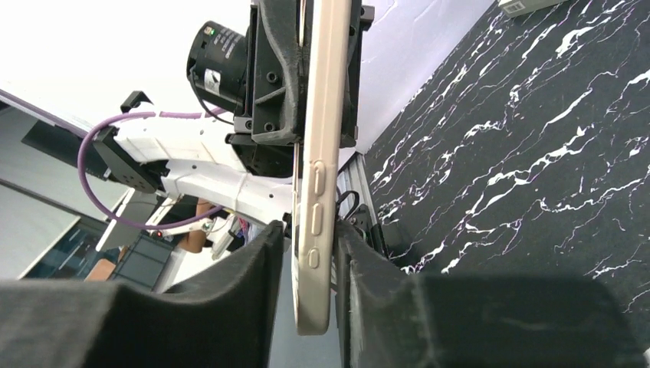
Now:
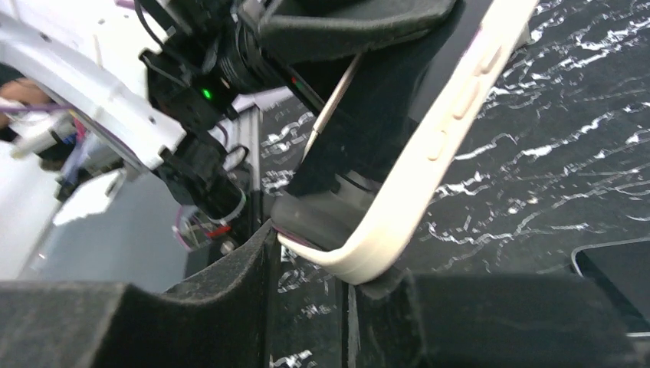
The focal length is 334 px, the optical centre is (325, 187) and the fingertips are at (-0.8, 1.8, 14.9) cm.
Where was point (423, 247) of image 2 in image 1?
[538, 225]
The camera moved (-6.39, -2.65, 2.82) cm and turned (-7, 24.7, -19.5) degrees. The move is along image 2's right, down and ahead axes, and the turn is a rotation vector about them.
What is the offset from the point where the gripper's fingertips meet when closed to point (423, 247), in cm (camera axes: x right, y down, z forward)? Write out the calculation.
Same point in image 1: (538, 225)
Lens distortion: small
With the camera's turn undone = (538, 225) rotated by (7, -24.7, 19.5) degrees = (358, 218)
Shift in x = 358 - 423 = -65 px
Pixels from centre = 358 - 325 = 33 px
Depth = (focal length · move right - pixels from centre · move ahead) / shift = (334 · (-6.39) - 33 · 2.82) / (-65) = (-2134.26 - 93.06) / (-65) = -2227.32 / (-65) = 34.3 cm
Right of the camera = (x - centre x) · depth / focal length = (423 - 325) · 34.3 / 334 = 10.1 cm
Down from the camera = (y - centre y) · depth / focal length = (247 - 187) · 34.3 / 334 = 6.2 cm
Offset = (right, down, depth) - fingertips = (10.1, 6.2, 34.3) - (-0.8, 1.8, 14.9) = (10.9, 4.4, 19.4) cm
If I closed now, would that point be between the fingertips? no
